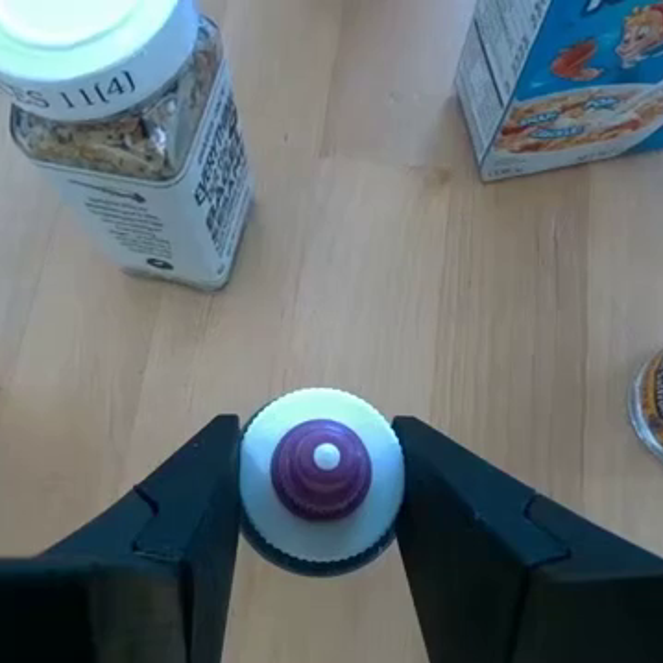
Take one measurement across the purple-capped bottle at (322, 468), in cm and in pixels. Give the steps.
Physical span ≈ 3.0 cm
Endpoints: (322, 388), (322, 575)
Span in pixels = 575 - 388 = 187 px
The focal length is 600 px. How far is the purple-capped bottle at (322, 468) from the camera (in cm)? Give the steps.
Depth = focal length × physical span / span in pixels = 600 × 3.0 / 187 = 9.6 cm
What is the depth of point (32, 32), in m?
0.112
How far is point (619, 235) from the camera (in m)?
0.201
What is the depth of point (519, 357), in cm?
19.3
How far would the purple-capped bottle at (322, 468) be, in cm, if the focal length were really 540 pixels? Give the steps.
Depth = focal length × physical span / span in pixels = 540 × 3.0 / 187 = 8.7 cm
